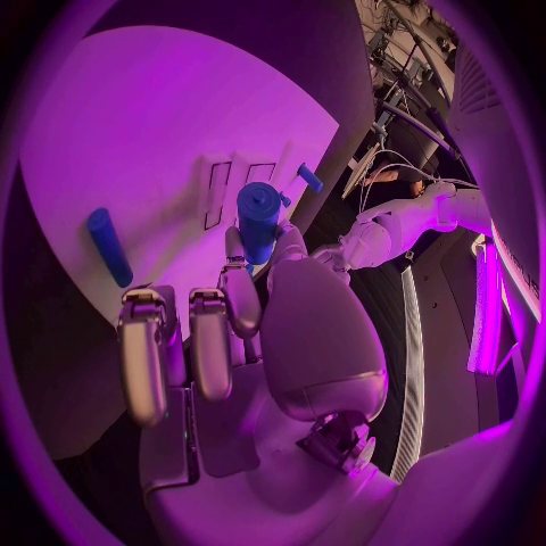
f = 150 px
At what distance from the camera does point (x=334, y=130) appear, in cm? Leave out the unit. 23.9
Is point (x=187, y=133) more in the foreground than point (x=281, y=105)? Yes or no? yes
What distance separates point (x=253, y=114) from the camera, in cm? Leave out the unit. 10.3
